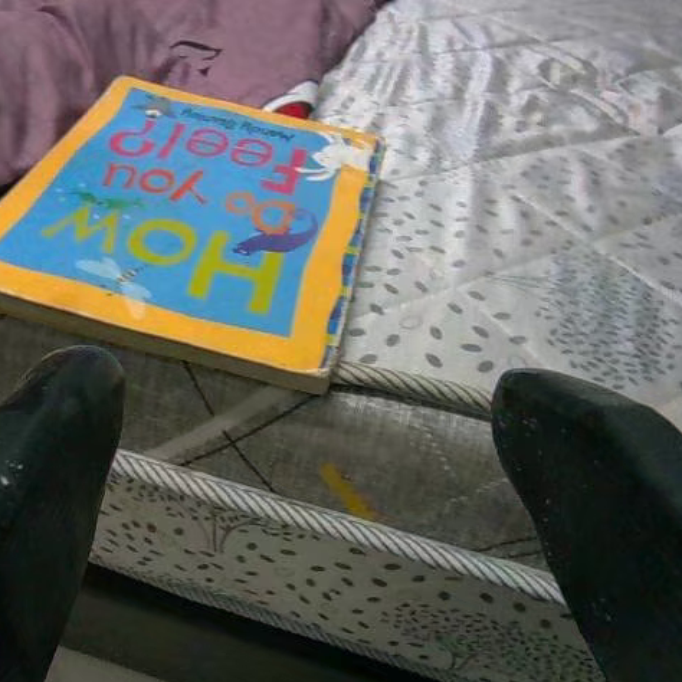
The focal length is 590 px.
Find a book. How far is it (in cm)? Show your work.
Location: (189, 216)
Opposite edges: (16, 186), (356, 267)
Span in the image = √((356 - 16)² + (267 - 186)²) = 350 px
Real span ≈ 16.8 cm
Depth = focal length × real span / span in the image = 590 × 16.8 / 350 = 28.3 cm
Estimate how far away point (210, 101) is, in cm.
35.6
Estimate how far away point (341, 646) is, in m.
0.36
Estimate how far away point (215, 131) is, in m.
0.34
